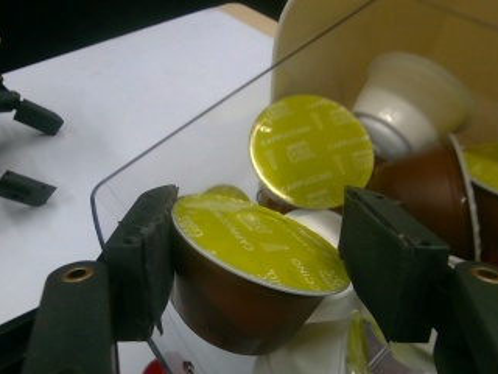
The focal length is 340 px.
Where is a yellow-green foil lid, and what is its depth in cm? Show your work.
Location: (310, 142)
Endpoints: (251, 151), (372, 151)
Apparent span = 372 - 251 = 121 px
True span: about 5.0 cm
Distance from the camera = focal length * true span / apparent span = 340 * 5.0 / 121 = 14.0 cm
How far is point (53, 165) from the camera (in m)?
0.317
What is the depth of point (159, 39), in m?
0.471
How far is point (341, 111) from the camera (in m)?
0.143
